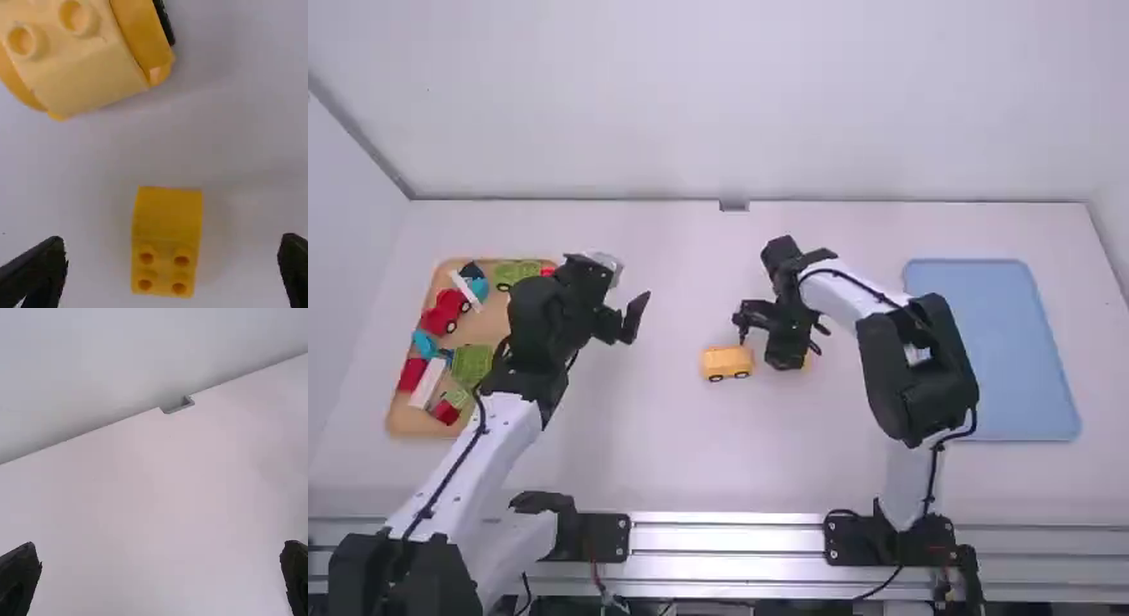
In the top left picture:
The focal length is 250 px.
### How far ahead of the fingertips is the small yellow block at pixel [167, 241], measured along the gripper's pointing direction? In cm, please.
About 1.0 centimeters.

